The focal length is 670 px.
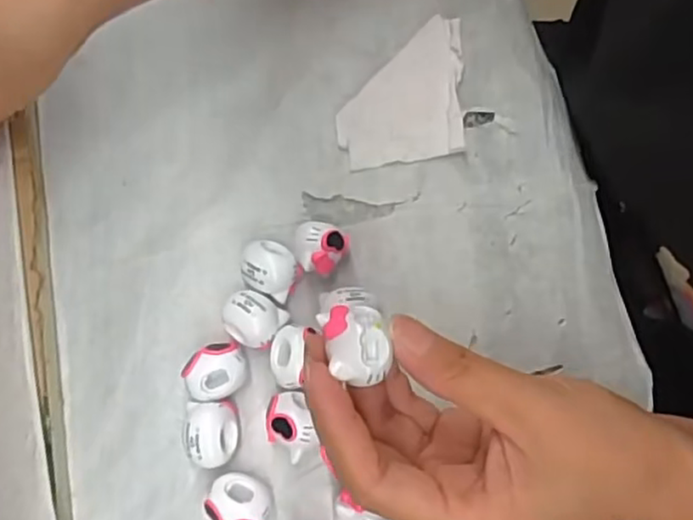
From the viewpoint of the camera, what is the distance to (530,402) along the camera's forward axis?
204 millimetres

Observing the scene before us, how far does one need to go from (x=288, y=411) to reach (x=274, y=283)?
0.174ft

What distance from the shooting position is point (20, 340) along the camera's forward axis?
281mm

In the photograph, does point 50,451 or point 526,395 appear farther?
point 50,451

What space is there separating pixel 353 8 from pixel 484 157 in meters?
0.098

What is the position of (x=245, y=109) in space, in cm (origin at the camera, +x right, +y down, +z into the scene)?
(-4.7, -7.1, 31.3)

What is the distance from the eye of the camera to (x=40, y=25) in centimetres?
24.4

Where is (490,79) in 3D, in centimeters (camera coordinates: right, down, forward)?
(6.8, -8.5, 31.1)

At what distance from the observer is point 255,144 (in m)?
0.311

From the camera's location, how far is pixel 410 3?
319mm

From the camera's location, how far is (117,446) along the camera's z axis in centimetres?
29.0

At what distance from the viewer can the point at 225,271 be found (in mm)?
300

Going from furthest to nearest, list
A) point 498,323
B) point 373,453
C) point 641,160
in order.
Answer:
point 498,323
point 641,160
point 373,453

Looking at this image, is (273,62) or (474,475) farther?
(273,62)

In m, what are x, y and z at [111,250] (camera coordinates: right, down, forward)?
(-0.105, -0.004, 0.305)

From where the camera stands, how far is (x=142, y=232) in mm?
305

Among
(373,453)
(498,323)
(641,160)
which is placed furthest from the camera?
(498,323)

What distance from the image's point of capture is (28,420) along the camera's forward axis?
10.96 inches

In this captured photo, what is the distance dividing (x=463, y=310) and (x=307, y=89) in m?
0.125

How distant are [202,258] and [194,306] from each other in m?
0.022

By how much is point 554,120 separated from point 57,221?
23.3 cm

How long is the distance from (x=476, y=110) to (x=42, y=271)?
20.8 centimetres
